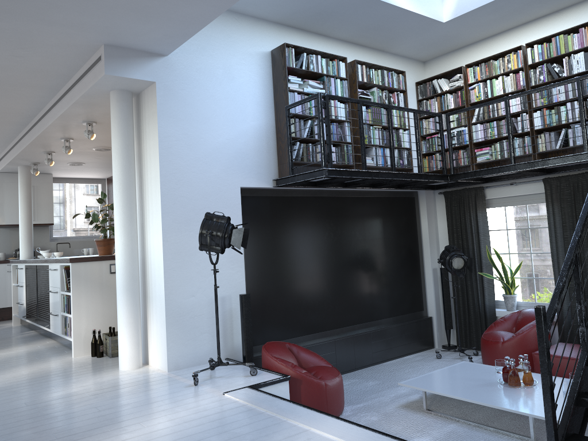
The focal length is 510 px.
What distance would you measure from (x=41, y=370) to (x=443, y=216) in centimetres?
588

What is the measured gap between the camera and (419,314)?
7.76 meters

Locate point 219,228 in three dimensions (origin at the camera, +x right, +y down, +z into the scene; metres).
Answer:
(-0.70, 0.27, 4.79)

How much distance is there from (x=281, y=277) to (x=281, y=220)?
708 mm

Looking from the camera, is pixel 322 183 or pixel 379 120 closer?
pixel 322 183

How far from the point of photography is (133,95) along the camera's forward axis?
5.80 meters

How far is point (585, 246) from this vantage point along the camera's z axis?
20.4 ft

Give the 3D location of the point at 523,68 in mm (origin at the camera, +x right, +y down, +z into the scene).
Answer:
(3029, -1744, 6719)

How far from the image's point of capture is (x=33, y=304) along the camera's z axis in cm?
804

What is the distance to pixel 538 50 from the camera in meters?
6.55

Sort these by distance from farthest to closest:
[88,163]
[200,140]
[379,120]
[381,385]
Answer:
[88,163]
[379,120]
[381,385]
[200,140]

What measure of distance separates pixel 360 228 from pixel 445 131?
206 centimetres

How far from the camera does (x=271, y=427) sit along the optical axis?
3.44m

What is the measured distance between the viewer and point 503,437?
4321 millimetres

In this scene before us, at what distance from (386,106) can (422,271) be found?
9.76 ft

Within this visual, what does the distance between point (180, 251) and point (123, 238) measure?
64 centimetres

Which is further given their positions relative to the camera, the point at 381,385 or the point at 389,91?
the point at 389,91

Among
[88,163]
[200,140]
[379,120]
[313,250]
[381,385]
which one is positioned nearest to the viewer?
[200,140]

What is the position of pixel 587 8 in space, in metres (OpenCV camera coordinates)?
(3.65, -2.38, 6.33)

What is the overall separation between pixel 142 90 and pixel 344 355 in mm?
4130

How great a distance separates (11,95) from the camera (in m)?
6.47

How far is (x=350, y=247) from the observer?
702cm

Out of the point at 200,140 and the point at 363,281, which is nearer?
the point at 200,140
